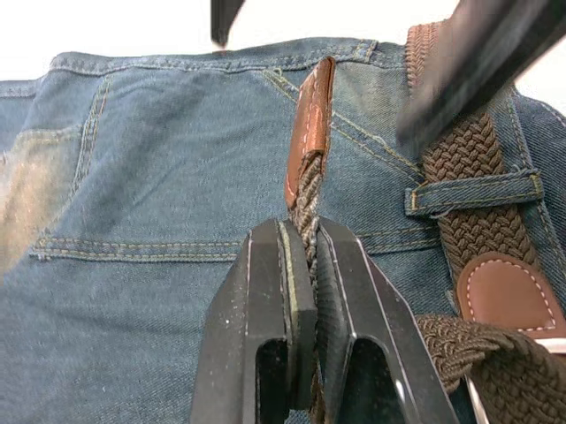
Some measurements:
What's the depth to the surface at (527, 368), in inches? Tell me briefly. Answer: Around 3.7 inches.
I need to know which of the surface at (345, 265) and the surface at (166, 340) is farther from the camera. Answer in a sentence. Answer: The surface at (166, 340) is further away.
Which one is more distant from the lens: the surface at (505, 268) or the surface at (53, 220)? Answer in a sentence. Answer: The surface at (53, 220) is farther.
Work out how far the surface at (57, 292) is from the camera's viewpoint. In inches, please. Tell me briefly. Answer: Roughly 6.9 inches.
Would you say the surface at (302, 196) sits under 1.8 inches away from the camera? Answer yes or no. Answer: No.
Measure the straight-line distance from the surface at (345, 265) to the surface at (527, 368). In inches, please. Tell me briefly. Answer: approx 2.7 inches
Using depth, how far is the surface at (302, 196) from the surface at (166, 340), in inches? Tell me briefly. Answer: roughly 4.4 inches
